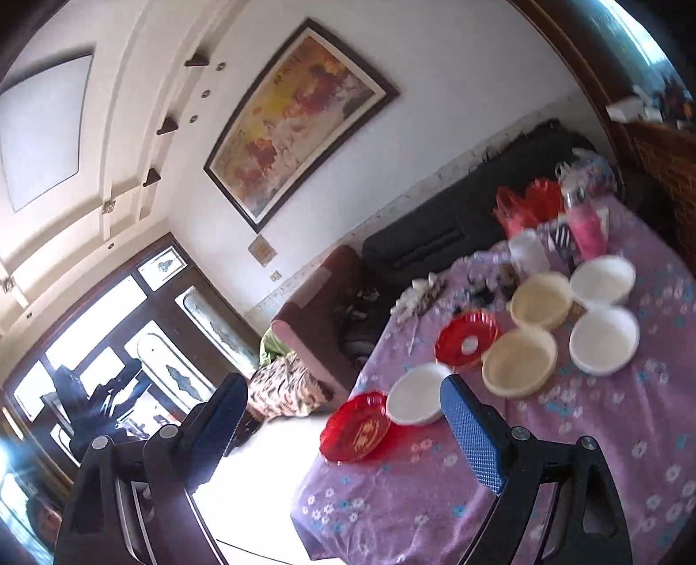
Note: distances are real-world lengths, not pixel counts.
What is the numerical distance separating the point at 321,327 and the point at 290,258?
1.192 meters

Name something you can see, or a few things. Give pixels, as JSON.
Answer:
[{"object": "purple floral-clothed worktop", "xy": [575, 419]}]

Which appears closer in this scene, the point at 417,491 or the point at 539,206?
the point at 417,491

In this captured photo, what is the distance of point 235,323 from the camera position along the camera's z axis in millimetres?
3473

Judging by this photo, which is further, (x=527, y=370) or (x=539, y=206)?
(x=539, y=206)

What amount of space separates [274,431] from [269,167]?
256.5cm

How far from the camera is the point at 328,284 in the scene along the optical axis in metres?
1.968

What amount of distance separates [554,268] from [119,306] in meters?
3.838

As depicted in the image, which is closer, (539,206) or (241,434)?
(539,206)

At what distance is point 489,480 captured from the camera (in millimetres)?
62

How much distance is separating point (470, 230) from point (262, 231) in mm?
2030

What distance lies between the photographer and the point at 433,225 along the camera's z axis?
1725 millimetres

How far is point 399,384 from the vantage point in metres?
0.561

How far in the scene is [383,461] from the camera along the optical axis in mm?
454

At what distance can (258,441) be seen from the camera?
7.905ft

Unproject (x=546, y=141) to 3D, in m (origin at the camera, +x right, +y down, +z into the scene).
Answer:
(1.166, -0.854, 1.113)

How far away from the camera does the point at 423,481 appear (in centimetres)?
35.9

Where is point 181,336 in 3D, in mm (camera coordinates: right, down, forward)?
(-2076, 641, 2885)
